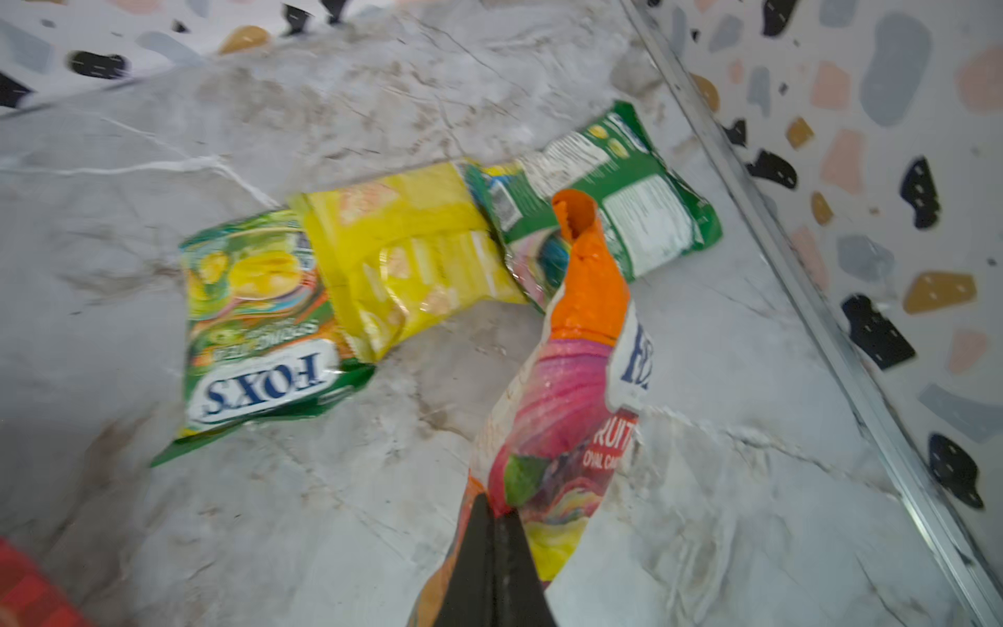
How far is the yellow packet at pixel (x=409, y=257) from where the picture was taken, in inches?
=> I'd say 8.9 inches.
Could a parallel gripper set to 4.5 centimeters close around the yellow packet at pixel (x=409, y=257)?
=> no
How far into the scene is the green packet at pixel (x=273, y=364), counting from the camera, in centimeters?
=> Close to 22.8 centimeters.
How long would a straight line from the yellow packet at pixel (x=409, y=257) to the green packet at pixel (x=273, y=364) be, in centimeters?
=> Around 10.9 centimeters.
